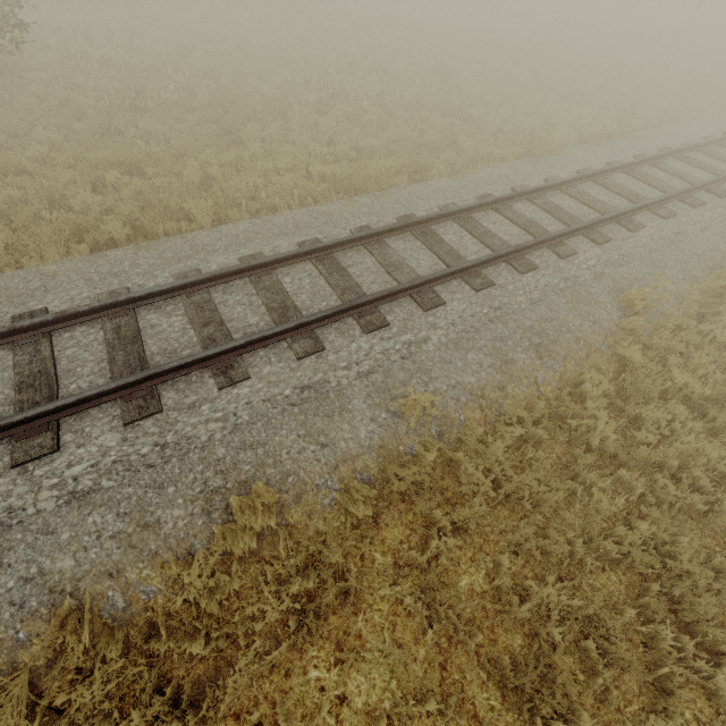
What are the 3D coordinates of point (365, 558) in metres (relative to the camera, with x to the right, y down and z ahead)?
(0.03, 2.24, 4.16)

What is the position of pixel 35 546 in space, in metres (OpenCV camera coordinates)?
(-3.20, 1.79, 3.55)

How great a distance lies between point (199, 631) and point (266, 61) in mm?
17459

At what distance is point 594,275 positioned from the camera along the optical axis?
6.87 m

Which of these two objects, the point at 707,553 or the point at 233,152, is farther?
the point at 233,152

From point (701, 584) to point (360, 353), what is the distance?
4558 millimetres

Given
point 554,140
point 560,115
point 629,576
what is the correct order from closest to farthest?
point 629,576
point 554,140
point 560,115

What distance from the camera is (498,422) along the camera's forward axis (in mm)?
5207

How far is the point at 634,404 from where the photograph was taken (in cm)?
541

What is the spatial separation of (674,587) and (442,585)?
8.56 ft

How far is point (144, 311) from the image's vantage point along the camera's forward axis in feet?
17.6

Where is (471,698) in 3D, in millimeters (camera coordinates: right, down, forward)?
(1038, 3210, 3477)

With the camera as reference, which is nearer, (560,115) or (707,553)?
(707,553)

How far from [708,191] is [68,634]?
47.2 feet

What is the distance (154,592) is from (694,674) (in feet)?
18.1

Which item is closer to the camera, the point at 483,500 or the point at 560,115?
the point at 483,500

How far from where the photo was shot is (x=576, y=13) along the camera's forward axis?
27.1 metres

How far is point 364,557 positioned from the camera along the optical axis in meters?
4.16

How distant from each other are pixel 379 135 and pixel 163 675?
12397 millimetres

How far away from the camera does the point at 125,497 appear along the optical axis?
3881mm

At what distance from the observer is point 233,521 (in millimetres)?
3883

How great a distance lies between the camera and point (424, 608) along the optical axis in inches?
145

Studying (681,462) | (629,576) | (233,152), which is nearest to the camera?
(629,576)
